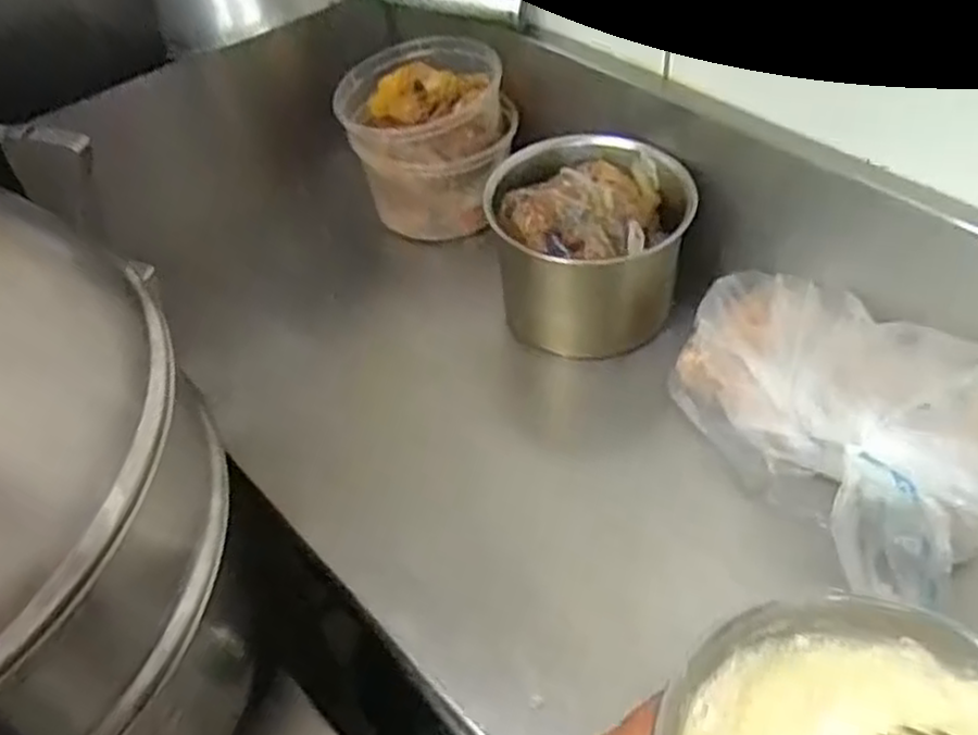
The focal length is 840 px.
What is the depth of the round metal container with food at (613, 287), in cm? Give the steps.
Endpoints: (586, 134), (586, 360)
Real size ≈ 17.9 cm
Apparent size = 360 − 134 = 226 px
Distance = focal length × real size / apparent size = 840 × 17.9 / 226 = 66.5 cm
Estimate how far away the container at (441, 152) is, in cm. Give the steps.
Endpoints: (429, 35), (429, 242)
Real size ≈ 18.6 cm
Apparent size = 242 − 35 = 207 px
Distance = focal length × real size / apparent size = 840 × 18.6 / 207 = 75.5 cm
